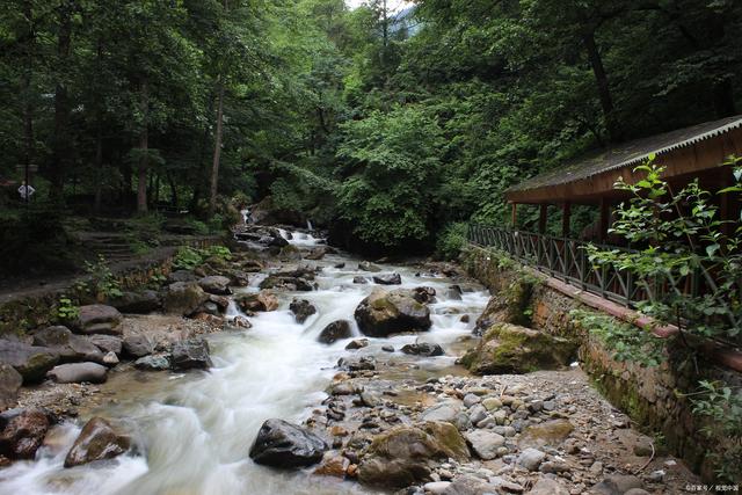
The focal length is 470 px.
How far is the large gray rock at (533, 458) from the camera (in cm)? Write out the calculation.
Edge pixels: (517, 459), (545, 459)
Physical span ≈ 29.3 cm
Span in the image = 545 - 517 = 28 px
Depth = focal length * physical span / span in the image = 470 * 29.3 / 28 = 491.8 cm
